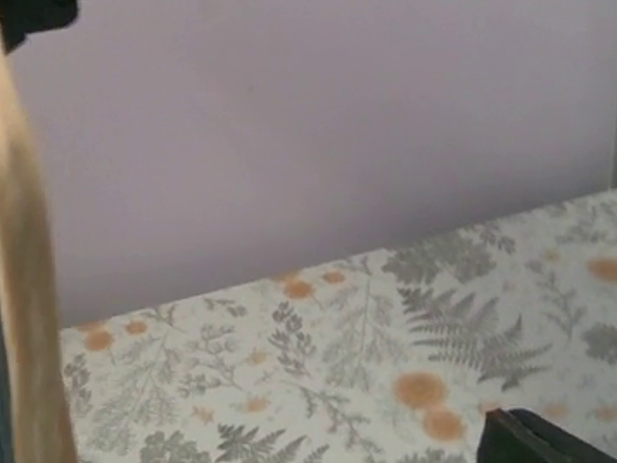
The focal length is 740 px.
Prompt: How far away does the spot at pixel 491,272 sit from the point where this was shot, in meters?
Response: 0.754 metres

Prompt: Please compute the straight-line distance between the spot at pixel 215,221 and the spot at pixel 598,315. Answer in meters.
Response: 0.360 metres

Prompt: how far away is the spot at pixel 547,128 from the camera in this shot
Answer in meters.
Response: 0.850 metres

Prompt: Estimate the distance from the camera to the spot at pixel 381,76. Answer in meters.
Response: 0.758 metres

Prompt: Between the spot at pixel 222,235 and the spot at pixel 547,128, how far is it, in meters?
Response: 0.368 metres

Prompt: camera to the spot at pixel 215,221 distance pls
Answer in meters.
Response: 0.776 metres

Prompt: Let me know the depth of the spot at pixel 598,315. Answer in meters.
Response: 0.690 metres

